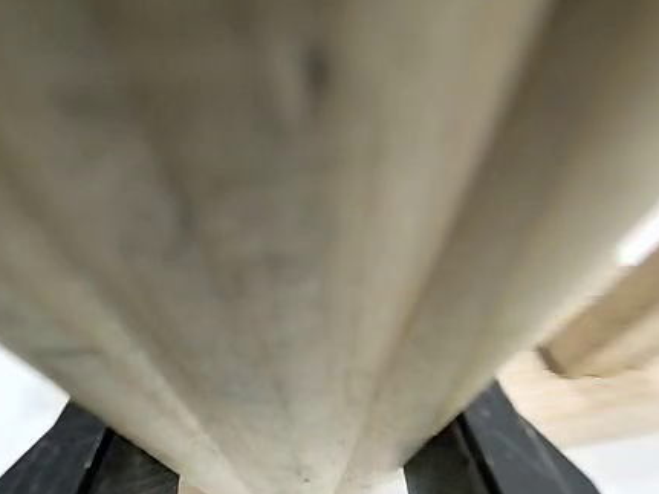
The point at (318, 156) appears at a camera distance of 36 mm.
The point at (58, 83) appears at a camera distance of 31 mm.
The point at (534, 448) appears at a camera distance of 60 mm.
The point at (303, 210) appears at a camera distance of 38 mm.
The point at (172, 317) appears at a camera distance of 46 mm.
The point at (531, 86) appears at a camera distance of 35 mm.
